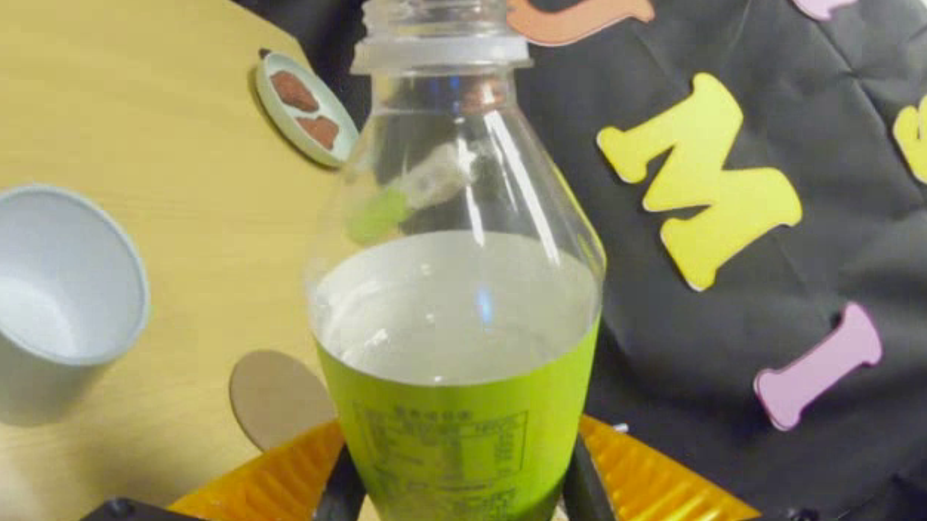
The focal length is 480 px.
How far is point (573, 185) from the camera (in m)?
0.749
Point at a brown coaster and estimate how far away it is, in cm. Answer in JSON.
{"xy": [277, 394], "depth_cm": 30.9}
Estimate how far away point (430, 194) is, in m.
0.084
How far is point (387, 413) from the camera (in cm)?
8.6
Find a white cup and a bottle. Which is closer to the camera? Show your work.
White cup: at (74, 293), depth: about 13.5 cm
Bottle: at (455, 256), depth: about 8.3 cm
Comparison: 8.3 < 13.5
Answer: bottle
